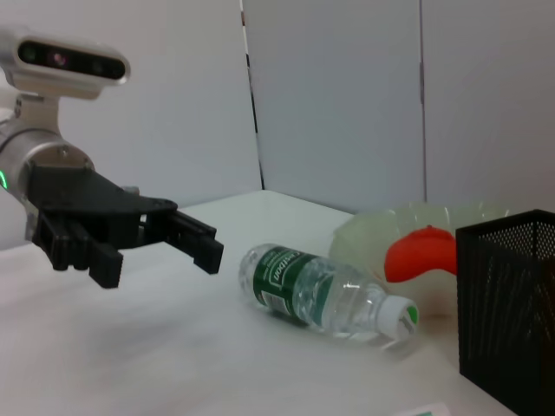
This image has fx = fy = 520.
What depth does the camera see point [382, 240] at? By my estimate, point [382, 240] is 57.4 centimetres from the camera.
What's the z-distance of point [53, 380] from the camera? The estimated depth of point [53, 380] from the camera is 43.2 centimetres.
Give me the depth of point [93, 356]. The estimated depth of point [93, 356] from the camera is 46.4 centimetres.
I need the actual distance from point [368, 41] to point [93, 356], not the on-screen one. Straight-line distance, point [368, 41] to point [93, 356]: 49.5 centimetres.
